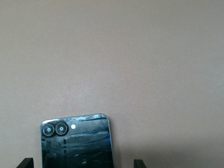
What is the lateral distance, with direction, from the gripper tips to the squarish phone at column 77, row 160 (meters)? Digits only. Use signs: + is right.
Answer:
-0.007
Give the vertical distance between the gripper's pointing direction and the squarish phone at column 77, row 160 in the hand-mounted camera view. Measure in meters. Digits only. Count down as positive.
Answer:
-0.003
